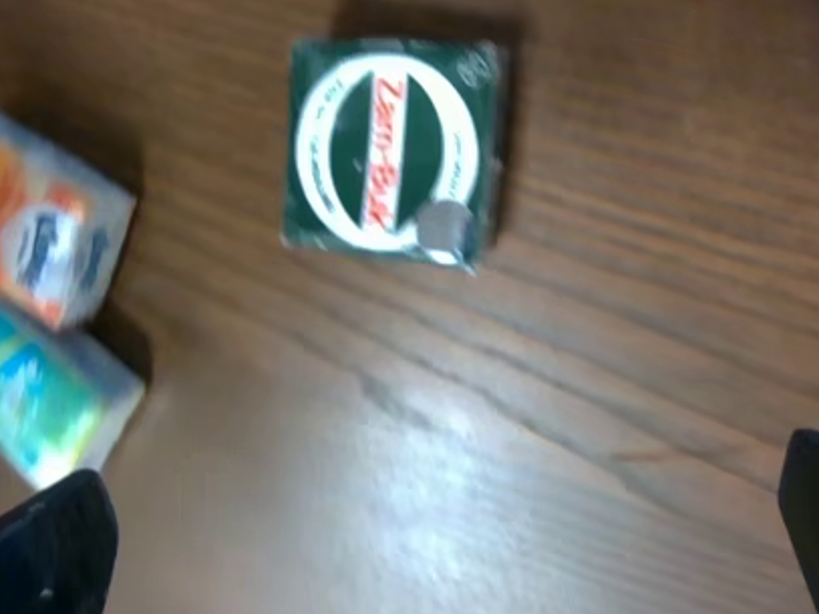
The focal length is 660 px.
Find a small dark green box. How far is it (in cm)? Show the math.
Position in the image: (395, 99)
Edge pixels: (388, 256), (399, 41)
Apparent span = sqrt((399 - 388)^2 + (256 - 41)^2) = 215 px
Real span ≈ 6.1 cm
Depth = focal length * real span / apparent span = 660 * 6.1 / 215 = 18.7 cm
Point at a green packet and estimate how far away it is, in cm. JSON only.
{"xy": [27, 383], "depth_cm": 23.2}
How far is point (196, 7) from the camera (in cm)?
22.5
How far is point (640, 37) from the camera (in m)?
0.187
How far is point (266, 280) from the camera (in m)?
0.235
